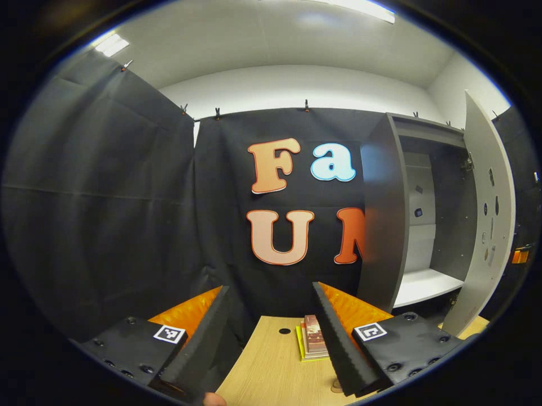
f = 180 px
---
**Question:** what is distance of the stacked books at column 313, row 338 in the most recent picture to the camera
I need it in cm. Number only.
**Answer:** 49

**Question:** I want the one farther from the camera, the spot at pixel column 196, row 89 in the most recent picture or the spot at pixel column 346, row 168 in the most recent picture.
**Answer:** spot at pixel column 196, row 89 in the most recent picture

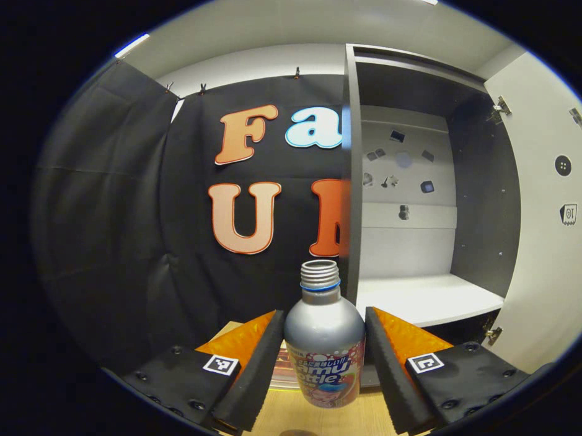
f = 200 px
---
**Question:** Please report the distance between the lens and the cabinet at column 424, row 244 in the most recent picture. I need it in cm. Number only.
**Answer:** 49

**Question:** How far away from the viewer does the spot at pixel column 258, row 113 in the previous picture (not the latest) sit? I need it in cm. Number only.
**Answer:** 106

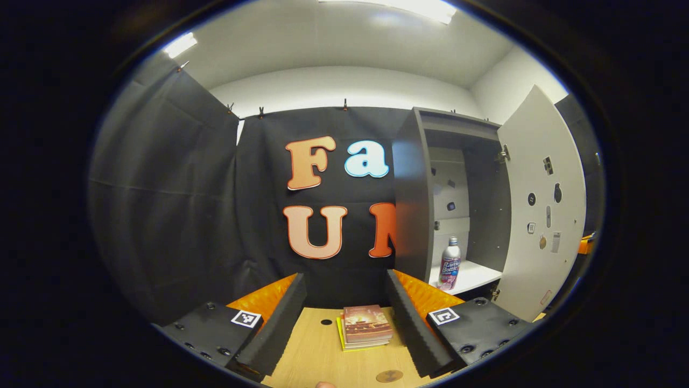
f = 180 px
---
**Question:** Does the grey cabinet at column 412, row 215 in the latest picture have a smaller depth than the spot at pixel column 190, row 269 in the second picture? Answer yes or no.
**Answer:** Yes.

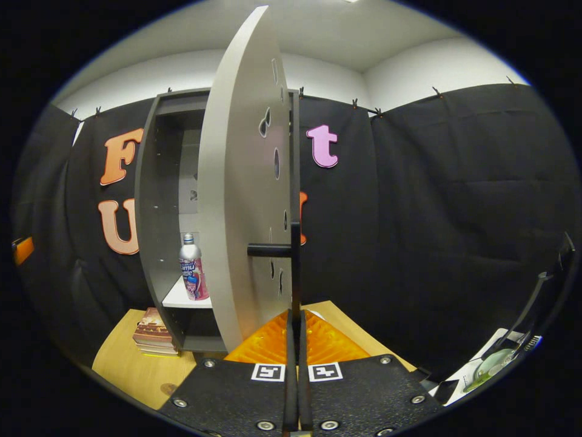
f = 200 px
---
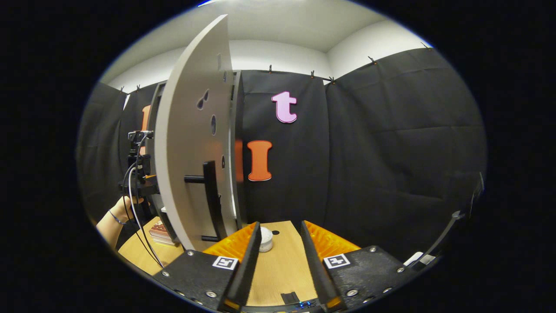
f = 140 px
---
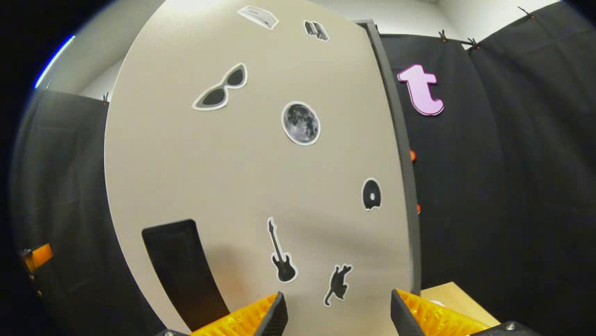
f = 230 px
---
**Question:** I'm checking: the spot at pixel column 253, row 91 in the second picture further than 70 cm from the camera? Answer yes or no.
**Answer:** Yes.

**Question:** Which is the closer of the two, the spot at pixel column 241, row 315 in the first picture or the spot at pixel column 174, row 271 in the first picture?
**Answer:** spot at pixel column 174, row 271 in the first picture

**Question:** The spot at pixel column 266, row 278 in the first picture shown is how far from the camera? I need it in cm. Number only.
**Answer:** 93

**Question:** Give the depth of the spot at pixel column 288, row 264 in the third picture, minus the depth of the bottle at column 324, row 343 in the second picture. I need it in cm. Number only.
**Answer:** 80

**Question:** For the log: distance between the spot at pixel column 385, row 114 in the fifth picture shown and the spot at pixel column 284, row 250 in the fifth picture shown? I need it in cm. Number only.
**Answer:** 38

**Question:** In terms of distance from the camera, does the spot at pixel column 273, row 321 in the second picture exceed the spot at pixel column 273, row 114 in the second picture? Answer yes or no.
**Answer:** No.

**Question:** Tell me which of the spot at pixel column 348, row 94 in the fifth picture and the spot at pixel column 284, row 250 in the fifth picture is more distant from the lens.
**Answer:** spot at pixel column 348, row 94 in the fifth picture

